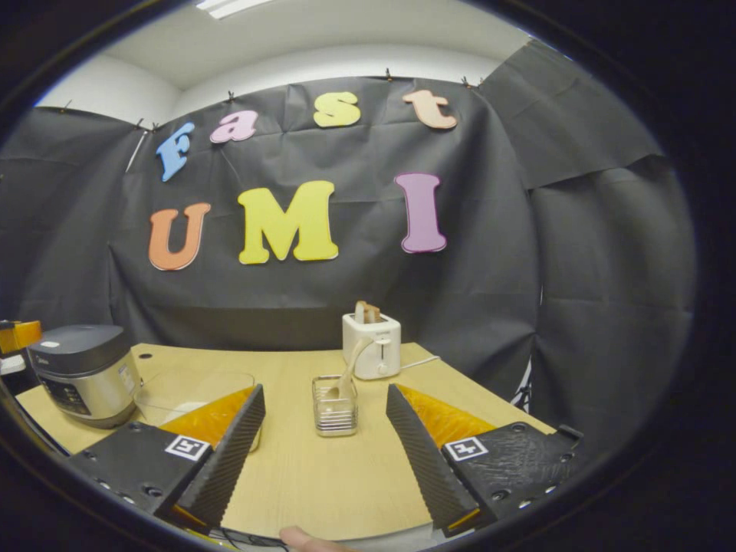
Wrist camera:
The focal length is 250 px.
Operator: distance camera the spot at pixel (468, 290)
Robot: 820 mm
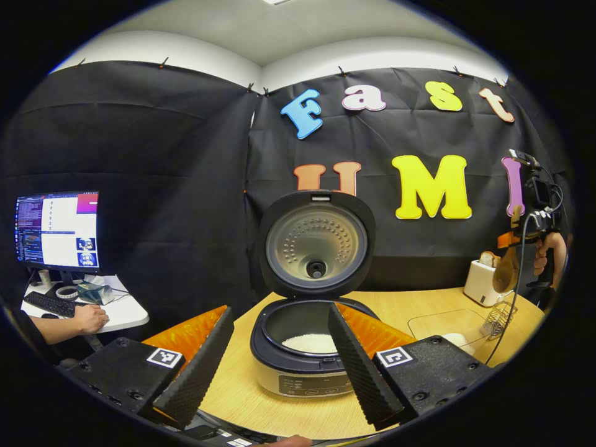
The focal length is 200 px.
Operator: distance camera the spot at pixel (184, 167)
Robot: 744 mm
